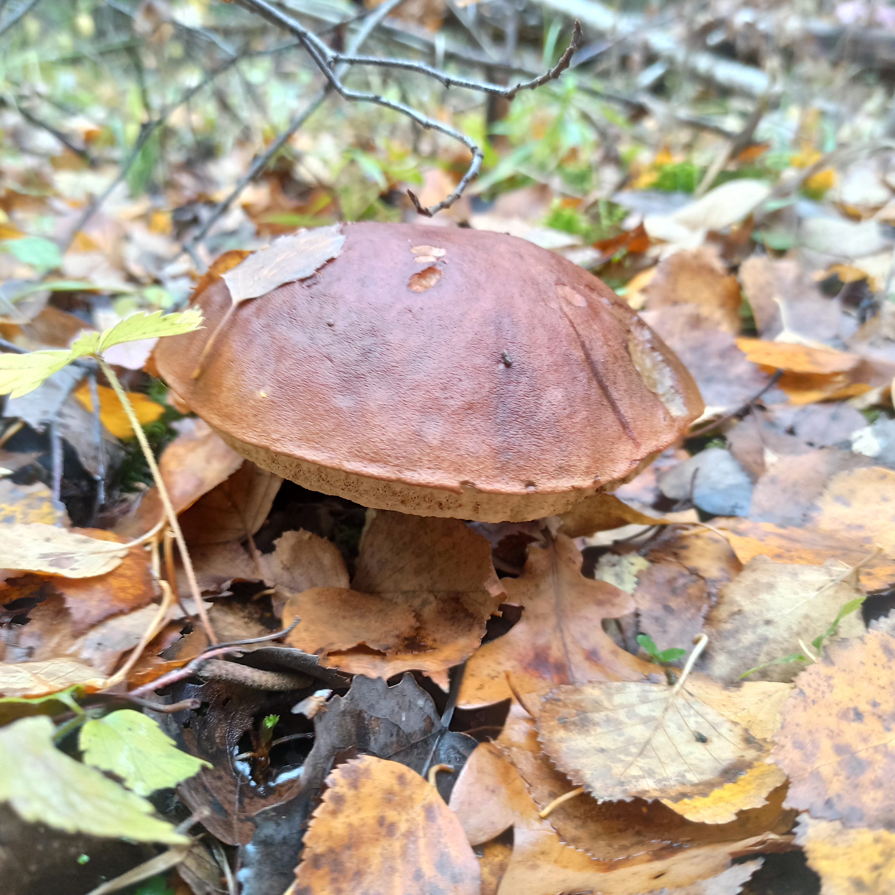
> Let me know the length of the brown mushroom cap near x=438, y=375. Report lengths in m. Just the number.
0.127
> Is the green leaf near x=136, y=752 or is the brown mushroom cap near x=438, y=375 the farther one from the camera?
brown mushroom cap
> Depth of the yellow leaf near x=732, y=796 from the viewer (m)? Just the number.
0.159
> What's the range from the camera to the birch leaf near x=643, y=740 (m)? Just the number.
0.172
